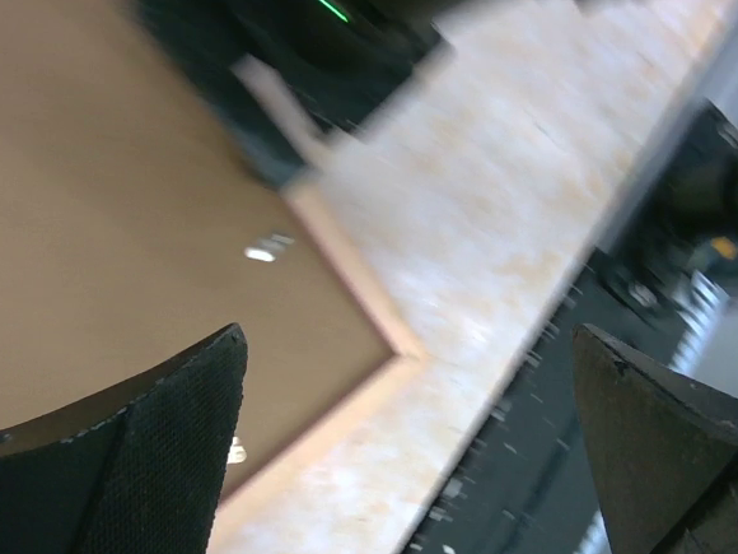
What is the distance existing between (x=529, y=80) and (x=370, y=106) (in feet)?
0.68

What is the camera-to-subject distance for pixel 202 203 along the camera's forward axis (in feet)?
1.06

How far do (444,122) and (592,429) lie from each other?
0.29 metres

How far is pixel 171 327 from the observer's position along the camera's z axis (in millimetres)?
314

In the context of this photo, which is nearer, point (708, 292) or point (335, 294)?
point (335, 294)

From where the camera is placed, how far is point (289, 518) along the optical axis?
1.079ft

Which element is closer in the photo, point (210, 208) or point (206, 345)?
point (206, 345)

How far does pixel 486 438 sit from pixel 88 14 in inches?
13.83

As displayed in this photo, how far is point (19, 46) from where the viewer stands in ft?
0.98

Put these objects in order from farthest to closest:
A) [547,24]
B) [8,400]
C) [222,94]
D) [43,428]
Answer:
[547,24] > [8,400] > [222,94] > [43,428]

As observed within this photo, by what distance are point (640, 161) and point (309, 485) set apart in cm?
34.9

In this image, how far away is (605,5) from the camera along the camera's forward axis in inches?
16.73

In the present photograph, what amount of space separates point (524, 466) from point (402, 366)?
11.6cm

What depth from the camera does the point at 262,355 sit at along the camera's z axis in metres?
0.33

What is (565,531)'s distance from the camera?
383 mm

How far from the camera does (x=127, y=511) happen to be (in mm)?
89

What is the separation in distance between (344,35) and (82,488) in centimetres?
17.8

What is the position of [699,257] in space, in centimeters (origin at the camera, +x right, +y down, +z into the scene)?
(26.9, -1.5, 42.7)

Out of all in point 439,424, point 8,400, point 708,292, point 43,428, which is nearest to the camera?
point 43,428

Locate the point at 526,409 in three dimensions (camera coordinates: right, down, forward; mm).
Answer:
(111, 93, 381)

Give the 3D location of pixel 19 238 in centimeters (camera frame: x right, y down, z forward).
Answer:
(-18.0, -2.0, 29.5)

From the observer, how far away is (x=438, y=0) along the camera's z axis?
173 millimetres

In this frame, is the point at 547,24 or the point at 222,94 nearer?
the point at 222,94
